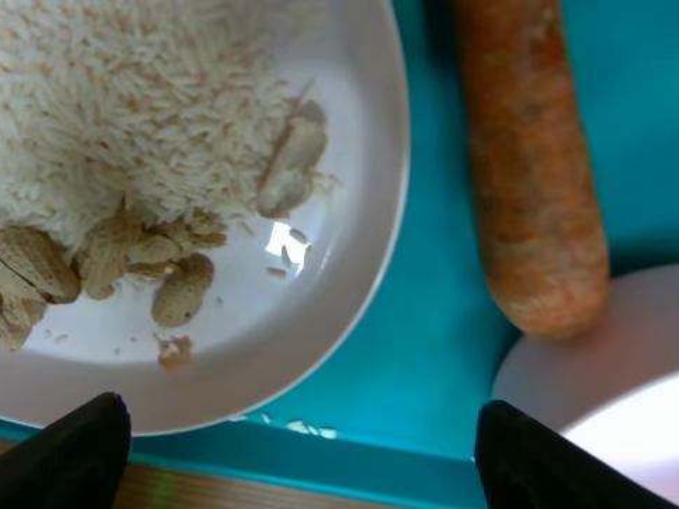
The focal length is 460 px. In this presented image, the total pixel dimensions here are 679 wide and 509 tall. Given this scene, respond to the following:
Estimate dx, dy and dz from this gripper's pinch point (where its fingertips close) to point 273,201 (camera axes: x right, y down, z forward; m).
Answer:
(-0.009, -0.048, 0.028)

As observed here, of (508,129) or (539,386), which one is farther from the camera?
(539,386)

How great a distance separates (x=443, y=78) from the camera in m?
0.11

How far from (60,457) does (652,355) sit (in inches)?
4.72

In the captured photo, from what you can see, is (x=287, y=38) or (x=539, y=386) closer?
(x=287, y=38)

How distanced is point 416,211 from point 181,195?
6.4cm

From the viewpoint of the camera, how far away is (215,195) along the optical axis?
0.12 m

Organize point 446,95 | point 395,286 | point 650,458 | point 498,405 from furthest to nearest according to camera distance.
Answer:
point 650,458
point 395,286
point 446,95
point 498,405

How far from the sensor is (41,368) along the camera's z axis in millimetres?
157

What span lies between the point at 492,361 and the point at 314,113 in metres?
0.10

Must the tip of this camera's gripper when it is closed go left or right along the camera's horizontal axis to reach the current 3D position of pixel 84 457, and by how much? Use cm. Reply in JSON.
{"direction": "left", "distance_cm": 3.5}

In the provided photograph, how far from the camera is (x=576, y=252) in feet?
0.34

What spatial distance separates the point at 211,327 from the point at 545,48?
117mm

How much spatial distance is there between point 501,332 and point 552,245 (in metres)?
0.06

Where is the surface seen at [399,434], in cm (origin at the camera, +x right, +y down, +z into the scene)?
(2.3, 7.0, 18.1)

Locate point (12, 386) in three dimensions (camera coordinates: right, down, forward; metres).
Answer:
(-0.119, 0.048, 0.157)

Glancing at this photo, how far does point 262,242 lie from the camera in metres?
0.13

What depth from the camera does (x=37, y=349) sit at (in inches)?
6.02

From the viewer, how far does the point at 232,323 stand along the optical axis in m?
0.15

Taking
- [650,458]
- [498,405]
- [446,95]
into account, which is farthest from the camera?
[650,458]

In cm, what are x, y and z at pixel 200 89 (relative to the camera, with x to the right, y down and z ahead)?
(-3.3, -3.9, 10.7)

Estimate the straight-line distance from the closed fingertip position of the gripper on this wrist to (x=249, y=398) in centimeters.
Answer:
5.3

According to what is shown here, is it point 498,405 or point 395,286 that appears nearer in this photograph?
point 498,405

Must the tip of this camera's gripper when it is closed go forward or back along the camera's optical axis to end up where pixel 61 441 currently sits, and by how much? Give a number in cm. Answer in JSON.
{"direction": "back", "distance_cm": 2.7}

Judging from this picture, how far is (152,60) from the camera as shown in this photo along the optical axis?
0.339 feet

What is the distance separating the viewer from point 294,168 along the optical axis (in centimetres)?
11.7

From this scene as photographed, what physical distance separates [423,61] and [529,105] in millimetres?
30
